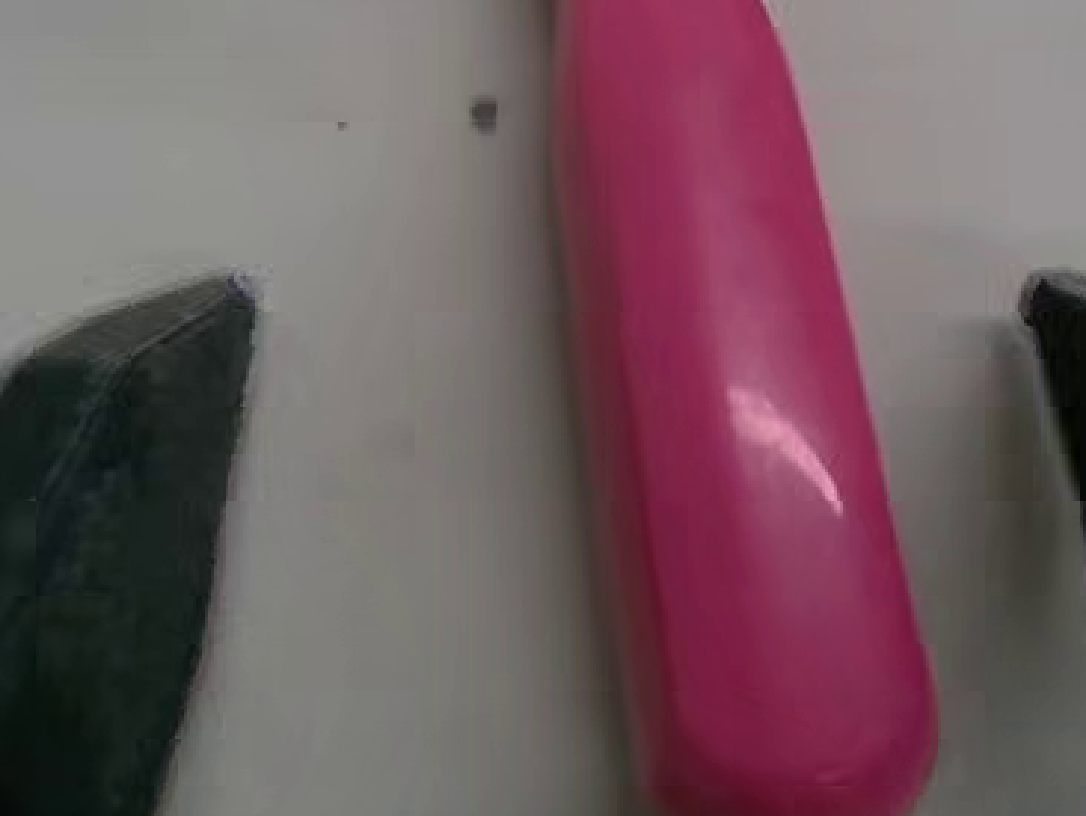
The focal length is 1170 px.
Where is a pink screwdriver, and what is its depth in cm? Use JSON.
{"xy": [710, 351], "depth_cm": 8.6}
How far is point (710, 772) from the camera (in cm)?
7.6
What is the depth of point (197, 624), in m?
0.080
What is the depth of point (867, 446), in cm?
8.6
